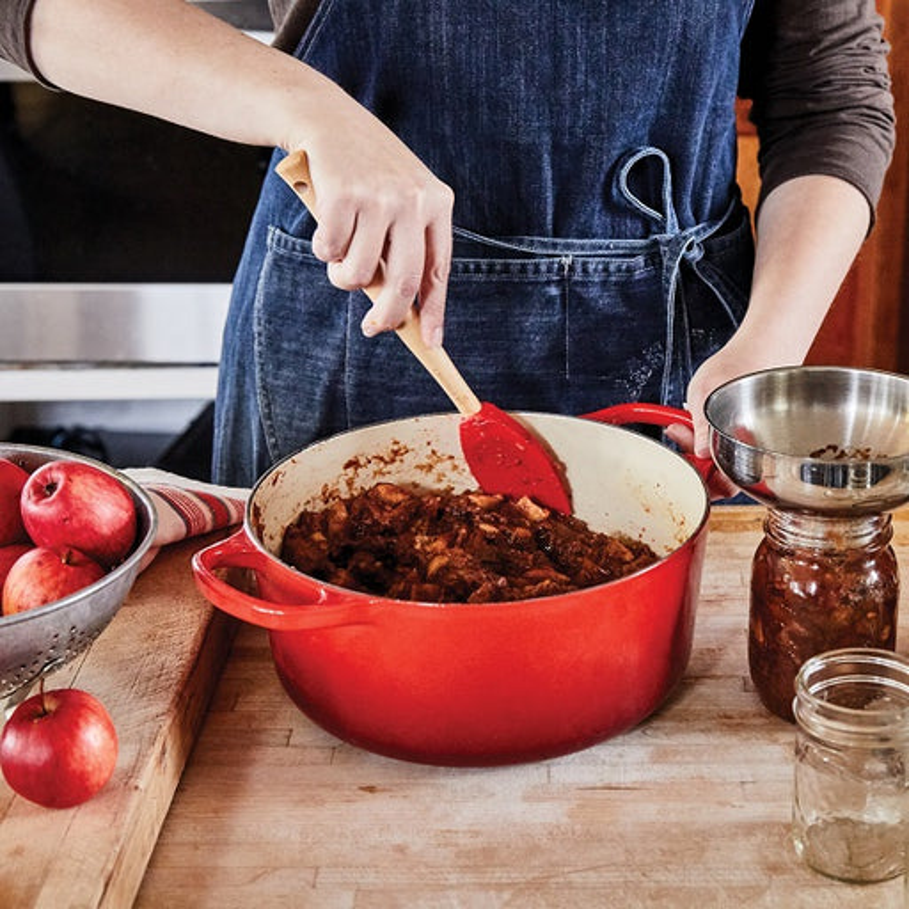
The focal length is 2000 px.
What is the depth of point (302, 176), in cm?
117.6
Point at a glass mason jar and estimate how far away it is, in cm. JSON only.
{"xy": [817, 595], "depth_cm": 112.8}
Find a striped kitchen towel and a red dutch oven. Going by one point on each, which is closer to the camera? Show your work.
Striped kitchen towel: at (187, 506), depth ≈ 134.7 cm
Red dutch oven: at (482, 643), depth ≈ 108.8 cm
Compare the depths: 108.8 < 134.7
Closer: red dutch oven
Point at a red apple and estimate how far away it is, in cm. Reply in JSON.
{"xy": [79, 512], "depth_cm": 118.0}
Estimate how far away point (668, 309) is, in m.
1.477
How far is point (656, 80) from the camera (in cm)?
142.8
